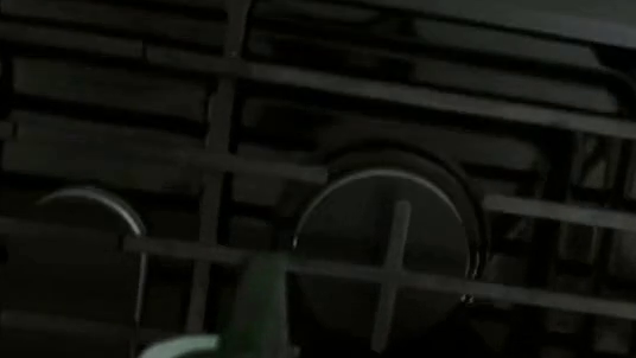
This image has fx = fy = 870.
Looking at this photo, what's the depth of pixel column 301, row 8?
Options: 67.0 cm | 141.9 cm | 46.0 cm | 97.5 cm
46.0 cm

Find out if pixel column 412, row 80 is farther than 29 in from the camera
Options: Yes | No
No

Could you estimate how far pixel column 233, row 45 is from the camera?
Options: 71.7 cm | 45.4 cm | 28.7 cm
45.4 cm

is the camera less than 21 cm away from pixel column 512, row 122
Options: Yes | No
No

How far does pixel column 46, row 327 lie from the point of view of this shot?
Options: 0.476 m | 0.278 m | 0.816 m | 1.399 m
0.476 m

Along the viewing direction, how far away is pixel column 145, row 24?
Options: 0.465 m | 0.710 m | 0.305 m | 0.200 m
0.465 m

